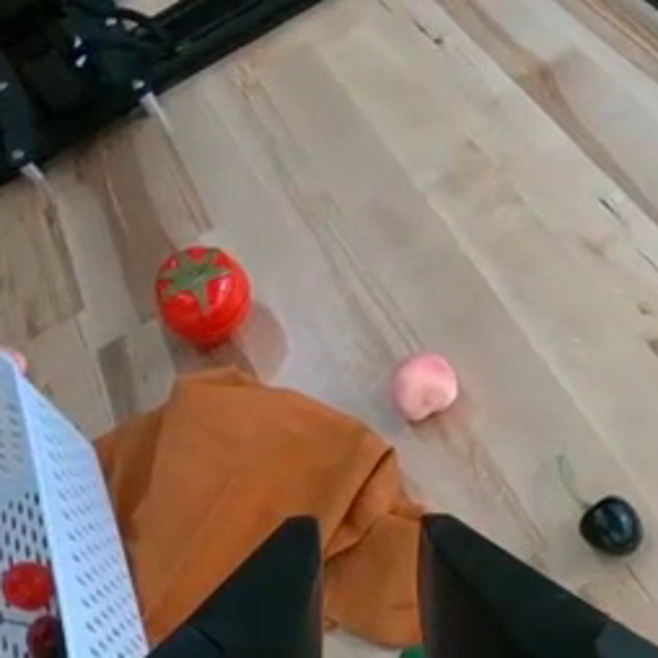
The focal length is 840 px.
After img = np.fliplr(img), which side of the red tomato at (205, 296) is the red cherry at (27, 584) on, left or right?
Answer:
Right
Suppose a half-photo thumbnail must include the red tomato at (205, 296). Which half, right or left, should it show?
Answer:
Left
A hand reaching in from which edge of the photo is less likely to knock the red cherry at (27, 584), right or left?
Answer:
Right
